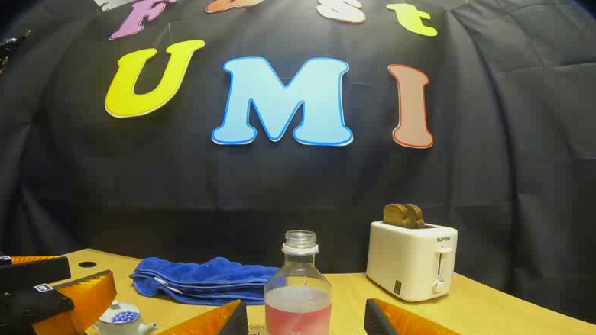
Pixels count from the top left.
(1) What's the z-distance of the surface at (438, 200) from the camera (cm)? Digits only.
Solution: 62.8
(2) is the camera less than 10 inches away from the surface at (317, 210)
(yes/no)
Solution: no
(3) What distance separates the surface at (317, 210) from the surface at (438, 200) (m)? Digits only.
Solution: 0.364
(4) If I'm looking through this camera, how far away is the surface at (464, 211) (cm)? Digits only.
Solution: 62.0
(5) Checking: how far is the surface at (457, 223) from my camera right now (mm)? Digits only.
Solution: 612
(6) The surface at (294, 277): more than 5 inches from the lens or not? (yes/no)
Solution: yes
